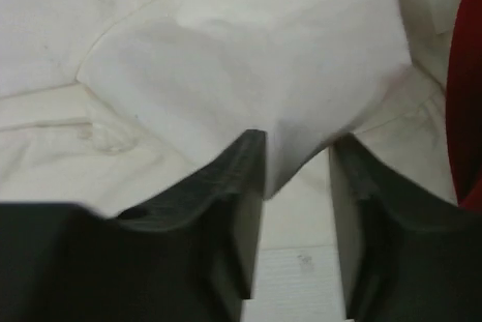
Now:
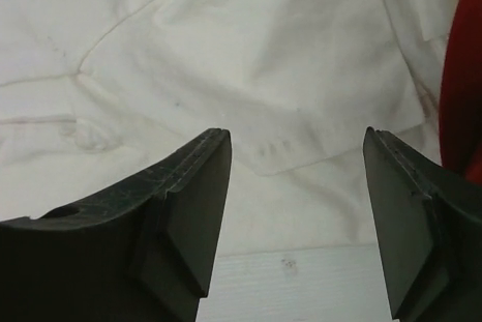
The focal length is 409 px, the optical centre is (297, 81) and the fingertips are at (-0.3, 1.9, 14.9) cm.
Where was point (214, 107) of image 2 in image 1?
[216, 109]
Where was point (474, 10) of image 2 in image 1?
[476, 11]
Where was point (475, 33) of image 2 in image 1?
[478, 35]
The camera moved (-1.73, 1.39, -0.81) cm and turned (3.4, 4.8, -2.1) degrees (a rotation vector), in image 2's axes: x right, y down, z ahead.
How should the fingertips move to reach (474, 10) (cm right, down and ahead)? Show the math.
Match in image 1: (476, 11)
Lens distortion: small
Corrected for the turn = (476, 11) rotated by (-3.4, -4.8, 2.1) degrees = (437, 43)
Disparity in x = 437 - 474 = -37 px
Pixels from centre = 437 - 297 = 140 px
Depth = (focal length * move right - pixels from centre * move ahead) / disparity = (409 * (-1.73) - 140 * (-0.81)) / (-37) = (-707.57 - (-113.4)) / (-37) = -594.17 / (-37) = 16.1 cm
Right of the camera = (x - centre x) * depth / focal length = (474 - 297) * 16.1 / 409 = 7.0 cm
Down from the camera = (y - centre y) * depth / focal length = (10 - 81) * 16.1 / 409 = -2.8 cm
Offset = (right, down, depth) - fingertips = (7.0, -2.8, 16.1) - (-0.3, 1.9, 14.9) = (7.3, -4.7, 1.2) cm
Would closing now pinch that exact spot? no
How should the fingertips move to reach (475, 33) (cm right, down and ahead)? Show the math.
Match in image 1: (478, 35)
Lens distortion: small
Corrected for the turn = (478, 35) rotated by (-3.4, -4.8, 2.1) degrees = (439, 66)
Disparity in x = 439 - 475 = -36 px
Pixels from centre = 439 - 297 = 142 px
Depth = (focal length * move right - pixels from centre * move ahead) / disparity = (409 * (-1.73) - 142 * (-0.81)) / (-36) = (-707.57 - (-115.02)) / (-36) = -592.55 / (-36) = 16.5 cm
Right of the camera = (x - centre x) * depth / focal length = (475 - 297) * 16.5 / 409 = 7.2 cm
Down from the camera = (y - centre y) * depth / focal length = (33 - 81) * 16.5 / 409 = -1.9 cm
Offset = (right, down, depth) - fingertips = (7.2, -1.9, 16.5) - (-0.3, 1.9, 14.9) = (7.5, -3.8, 1.6) cm
Would closing now pinch that exact spot? no
